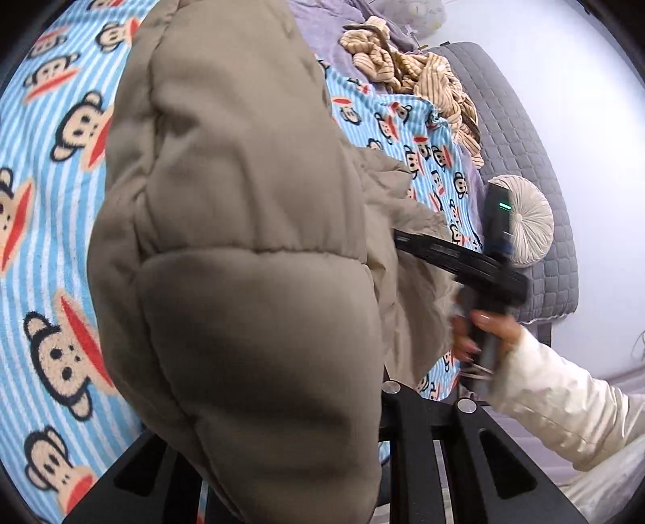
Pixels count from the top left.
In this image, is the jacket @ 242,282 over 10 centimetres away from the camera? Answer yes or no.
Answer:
No.
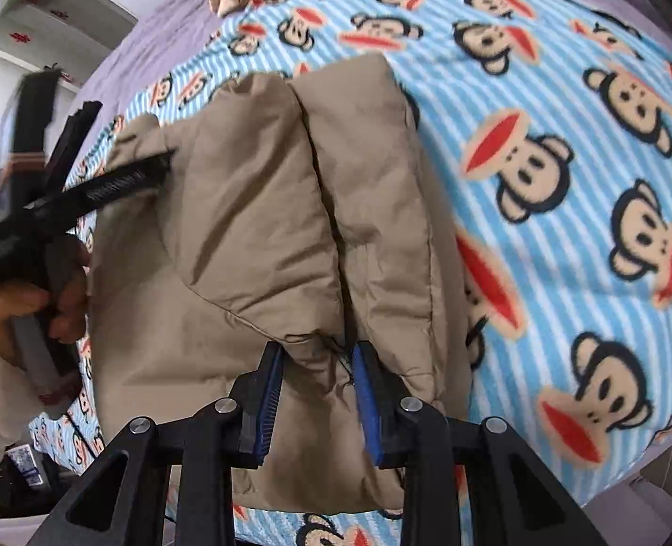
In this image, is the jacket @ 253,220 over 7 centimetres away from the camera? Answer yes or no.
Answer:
Yes.
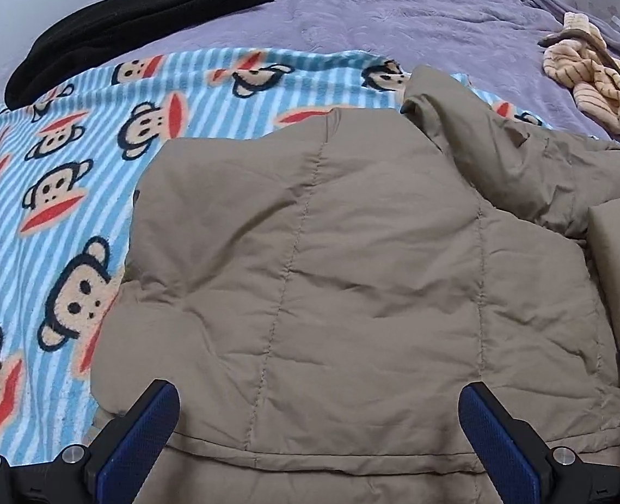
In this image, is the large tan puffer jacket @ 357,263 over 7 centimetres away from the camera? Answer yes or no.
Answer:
Yes.
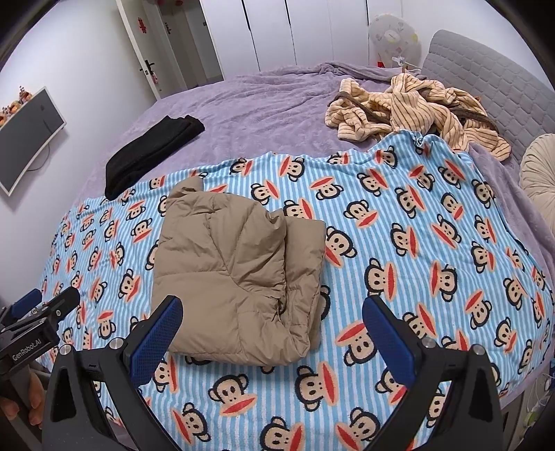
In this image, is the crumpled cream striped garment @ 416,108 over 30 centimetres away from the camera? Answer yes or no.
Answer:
Yes.
